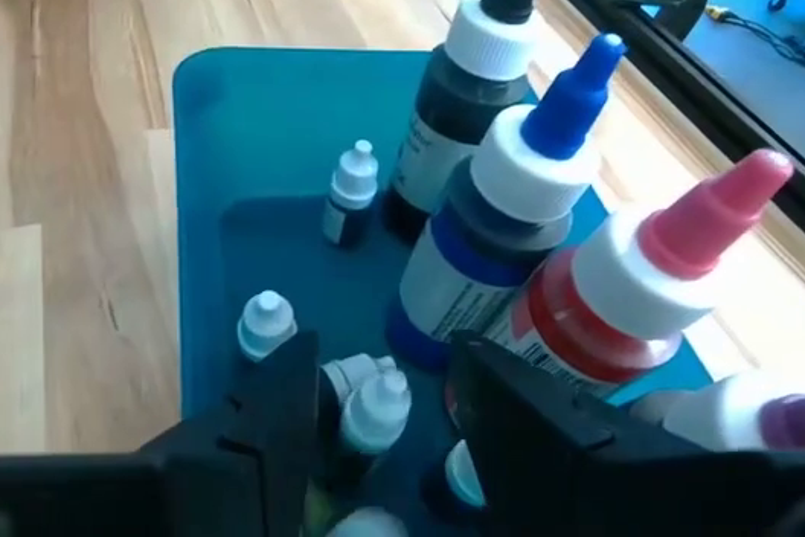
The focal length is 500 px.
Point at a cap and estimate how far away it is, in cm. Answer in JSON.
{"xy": [557, 125], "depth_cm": 10.7}
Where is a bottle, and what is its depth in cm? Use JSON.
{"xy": [496, 229], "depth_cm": 12.3}
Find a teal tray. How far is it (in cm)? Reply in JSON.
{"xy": [276, 107], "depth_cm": 18.5}
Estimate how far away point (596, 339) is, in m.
0.11
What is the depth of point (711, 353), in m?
0.21
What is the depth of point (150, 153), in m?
0.22
